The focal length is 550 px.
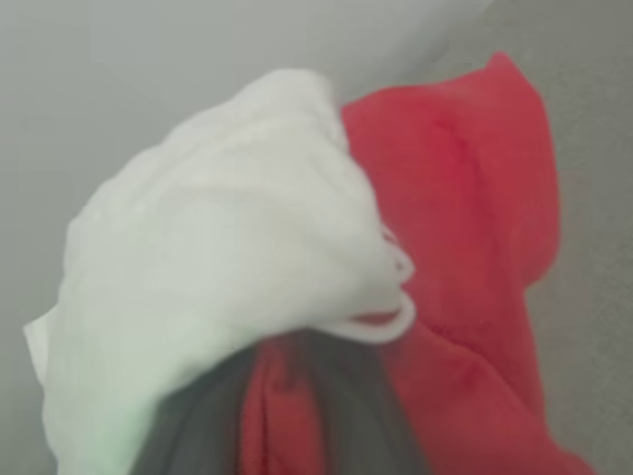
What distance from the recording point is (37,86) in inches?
14.02

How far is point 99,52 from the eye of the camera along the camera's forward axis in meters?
0.371

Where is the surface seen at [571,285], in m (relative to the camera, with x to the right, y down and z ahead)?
(0.155, 0.029, 0.338)

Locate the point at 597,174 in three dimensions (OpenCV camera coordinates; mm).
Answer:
(197, -45, 389)

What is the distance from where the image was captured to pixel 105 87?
0.387m

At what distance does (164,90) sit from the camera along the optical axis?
0.419 metres

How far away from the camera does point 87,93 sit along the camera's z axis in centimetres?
38.1

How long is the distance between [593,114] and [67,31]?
1.271 ft

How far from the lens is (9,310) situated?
16.83 inches

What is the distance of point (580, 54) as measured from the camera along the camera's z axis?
1.583ft

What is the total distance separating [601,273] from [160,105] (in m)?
0.332

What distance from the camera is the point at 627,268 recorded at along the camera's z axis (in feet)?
1.107

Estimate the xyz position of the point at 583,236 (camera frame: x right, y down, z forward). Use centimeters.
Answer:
(17.2, 0.0, 35.8)

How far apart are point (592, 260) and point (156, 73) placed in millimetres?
329

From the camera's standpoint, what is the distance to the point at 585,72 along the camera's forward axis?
1.523 ft
